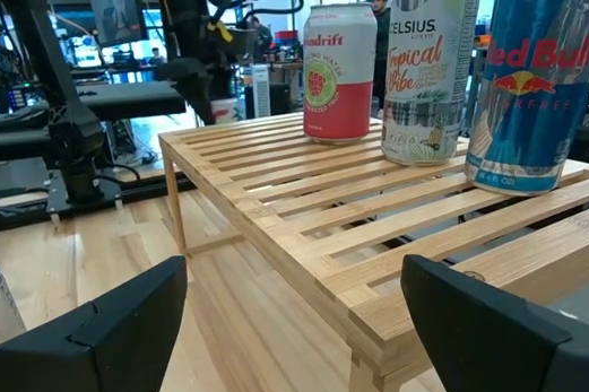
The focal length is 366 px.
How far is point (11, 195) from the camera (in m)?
0.769
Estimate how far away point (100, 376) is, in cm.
6.1
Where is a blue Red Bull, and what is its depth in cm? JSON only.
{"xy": [534, 91], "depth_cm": 19.5}
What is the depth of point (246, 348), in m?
0.344
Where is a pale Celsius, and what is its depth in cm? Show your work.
Location: (425, 78)
Edge pixels: (386, 79), (464, 84)
Apparent size = sqrt((464 - 386)^2 + (84 - 79)^2) = 78 px
Real size ≈ 5.3 cm
Distance = focal length * real size / apparent size = 366 * 5.3 / 78 = 24.9 cm
